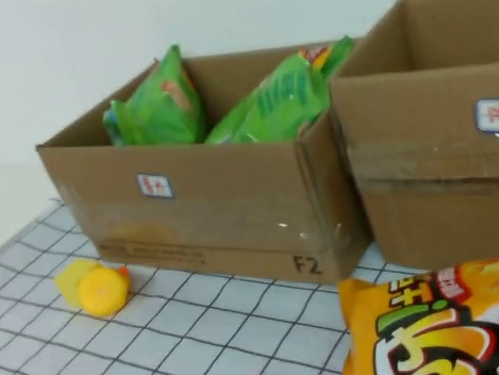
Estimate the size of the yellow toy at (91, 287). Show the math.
Actual size ≈ 7.4 cm
Endpoints: (54, 279), (127, 295)
Apparent size = √((127 - 54)² + (295 - 279)²) = 75 px
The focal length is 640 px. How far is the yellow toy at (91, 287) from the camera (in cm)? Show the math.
Distance from the camera = focal length · actual size / apparent size = 640 · 7.4 / 75 = 63.1 cm
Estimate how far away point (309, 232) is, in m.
0.536
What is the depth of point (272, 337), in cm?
52.5
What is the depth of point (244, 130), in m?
0.562
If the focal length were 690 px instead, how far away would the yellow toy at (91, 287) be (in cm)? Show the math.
Distance from the camera = focal length · actual size / apparent size = 690 · 7.4 / 75 = 68.1 cm
